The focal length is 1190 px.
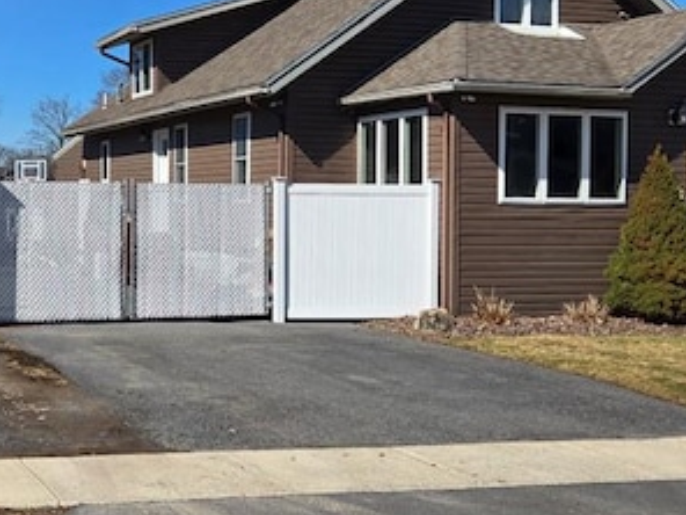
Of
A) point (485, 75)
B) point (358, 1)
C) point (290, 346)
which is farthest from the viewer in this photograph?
point (358, 1)

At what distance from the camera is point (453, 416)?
35.1 ft

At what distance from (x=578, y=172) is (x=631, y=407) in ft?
24.8

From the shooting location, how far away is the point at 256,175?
20715 millimetres

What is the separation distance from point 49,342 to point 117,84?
164ft

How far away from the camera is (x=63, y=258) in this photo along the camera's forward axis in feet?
50.4

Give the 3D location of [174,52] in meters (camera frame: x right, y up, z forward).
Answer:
(-3.91, 4.79, 27.45)

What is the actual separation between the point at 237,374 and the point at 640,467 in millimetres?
4413

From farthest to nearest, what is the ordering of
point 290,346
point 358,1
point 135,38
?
point 135,38 > point 358,1 > point 290,346

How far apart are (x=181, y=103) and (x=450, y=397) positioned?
1269cm

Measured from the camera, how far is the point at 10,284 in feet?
49.2

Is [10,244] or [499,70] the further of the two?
[499,70]

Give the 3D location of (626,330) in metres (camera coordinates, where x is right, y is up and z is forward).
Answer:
(3.96, -1.01, 17.43)

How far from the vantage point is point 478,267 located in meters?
17.8

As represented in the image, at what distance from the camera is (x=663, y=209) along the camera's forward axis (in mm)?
17690

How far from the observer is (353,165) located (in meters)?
19.9

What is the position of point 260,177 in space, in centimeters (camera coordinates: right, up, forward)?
(-142, 138, 2049)

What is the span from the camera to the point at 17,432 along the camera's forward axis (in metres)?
9.00

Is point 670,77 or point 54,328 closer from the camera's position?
point 54,328

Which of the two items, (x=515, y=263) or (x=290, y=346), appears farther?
(x=515, y=263)

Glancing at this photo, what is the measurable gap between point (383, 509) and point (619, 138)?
1234 centimetres

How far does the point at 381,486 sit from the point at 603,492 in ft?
4.92

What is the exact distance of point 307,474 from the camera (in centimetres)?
838
